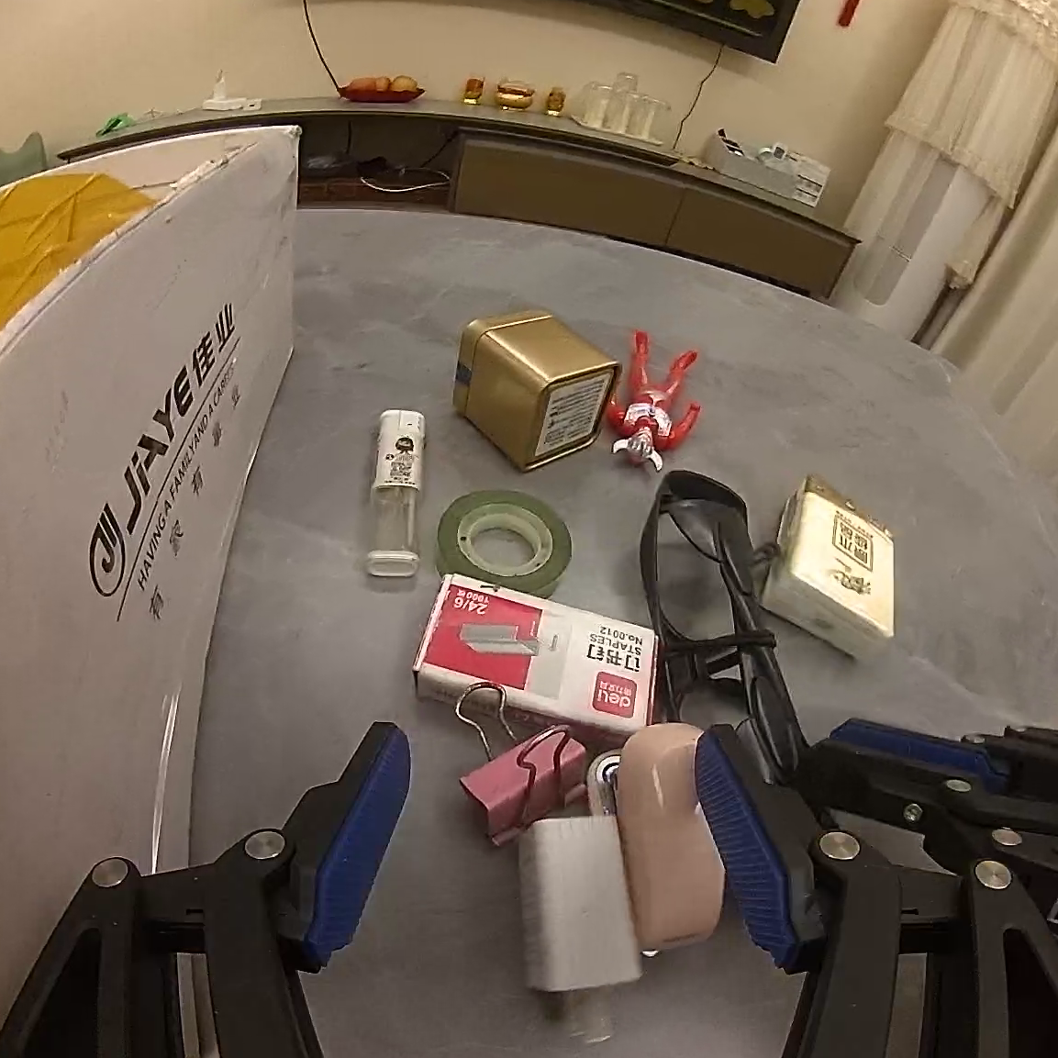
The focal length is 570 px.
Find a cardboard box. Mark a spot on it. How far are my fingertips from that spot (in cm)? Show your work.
Where the fingertips would meet: at (550, 733), depth ≈ 13.1 cm
Cardboard box: at (569, 666), depth ≈ 16.6 cm
Ahead = object depth - fingertip depth = 16.6 - 13.1 = 3.5 cm
Right of the fingertips ≈ 0.6 cm
Down from the fingertips ≈ -1.1 cm
Total distance = √(ahead² + right² + down²) = √(3.5² + 0.6² + (-1.1)²) = 3.7 cm
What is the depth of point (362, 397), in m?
0.243
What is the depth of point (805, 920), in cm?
6.1
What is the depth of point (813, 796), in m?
0.137
